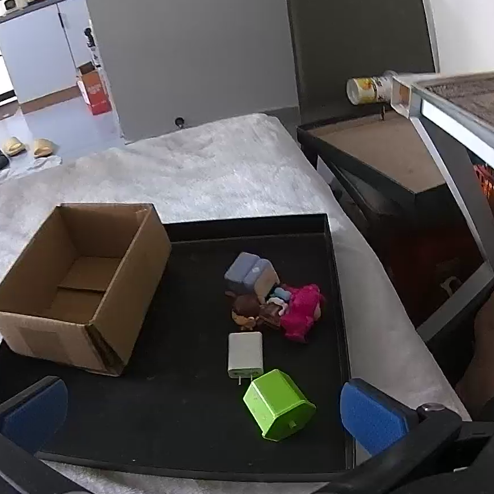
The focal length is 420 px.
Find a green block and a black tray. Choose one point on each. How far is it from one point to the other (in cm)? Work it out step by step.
Green block: at (281, 410), depth ~ 36.7 cm
Black tray: at (173, 415), depth ~ 43.4 cm
Offset across the image ~ 10.6 cm
Depth offset = 43.4 - 36.7 = 6.7 cm
Total distance = sqrt(offset across the image**2 + depth offset**2) = sqrt(10.6**2 + 6.7**2) = 12.5 cm
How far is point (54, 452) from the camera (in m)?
0.411
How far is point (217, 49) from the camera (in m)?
1.453
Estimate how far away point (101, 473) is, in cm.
39.3
